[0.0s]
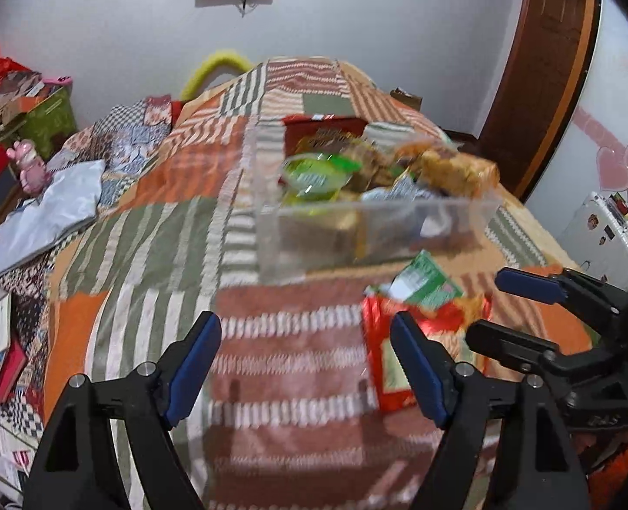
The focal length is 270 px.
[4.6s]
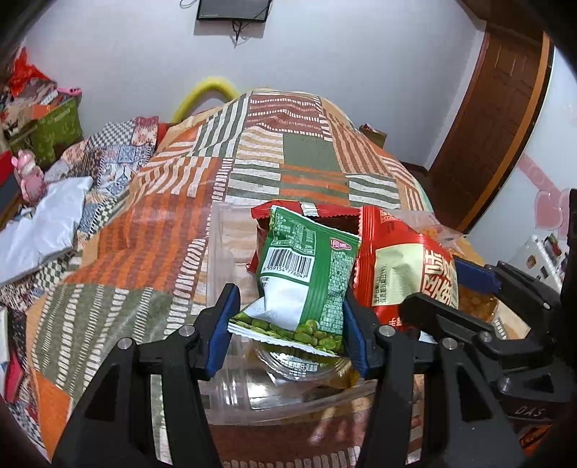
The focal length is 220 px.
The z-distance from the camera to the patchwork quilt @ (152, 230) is 0.239 m.
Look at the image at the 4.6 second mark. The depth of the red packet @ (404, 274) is 0.101 m.
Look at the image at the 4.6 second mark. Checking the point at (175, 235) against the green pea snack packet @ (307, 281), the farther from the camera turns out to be the point at (175, 235).
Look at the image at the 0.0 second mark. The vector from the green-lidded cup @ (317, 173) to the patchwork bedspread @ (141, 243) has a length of 0.181 m.
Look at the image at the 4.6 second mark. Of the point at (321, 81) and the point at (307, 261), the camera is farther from the point at (321, 81).
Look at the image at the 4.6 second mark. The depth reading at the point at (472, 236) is 1.038 m.
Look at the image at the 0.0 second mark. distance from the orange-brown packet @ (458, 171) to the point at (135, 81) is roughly 1.647 m
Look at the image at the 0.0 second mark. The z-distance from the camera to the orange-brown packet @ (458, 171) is 0.217 m.
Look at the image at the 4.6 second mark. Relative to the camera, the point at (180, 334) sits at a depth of 0.068 m.
